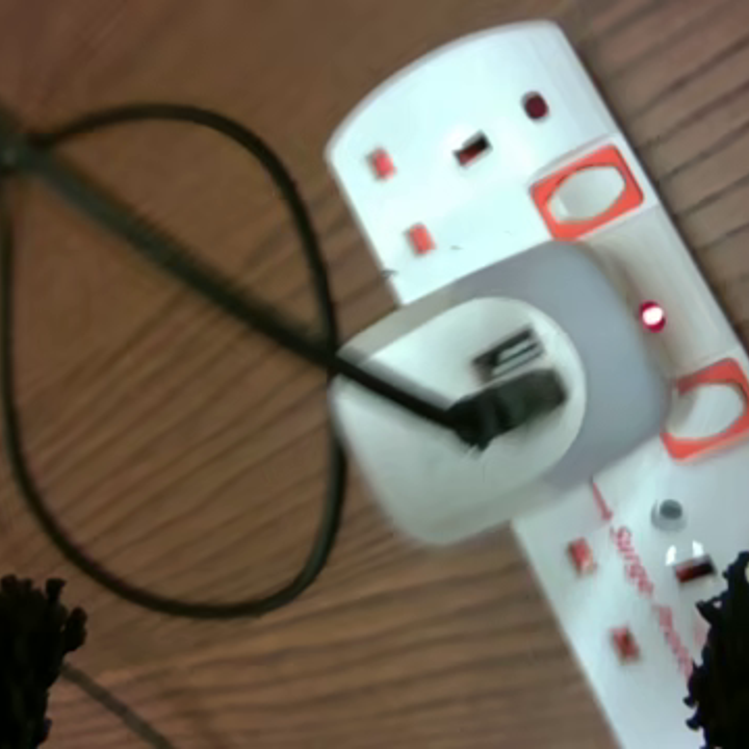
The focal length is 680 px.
move needed by the fingertips to reach the white power strip, gripper frame
Answer in millimeters. Return JSON. Positive means left and down and forward. -> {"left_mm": -22, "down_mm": -49, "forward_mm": 95}
How far do I shift left or right to line up with the white adapter at (533, 313)? Answer in millimeters. Return JSON. Positive means left. -> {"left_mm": -27}
vertical distance from gripper axis to the white adapter at (533, 313) (gripper frame)? Answer in millimeters. Return JSON. Count down as positive. -> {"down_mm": -29}
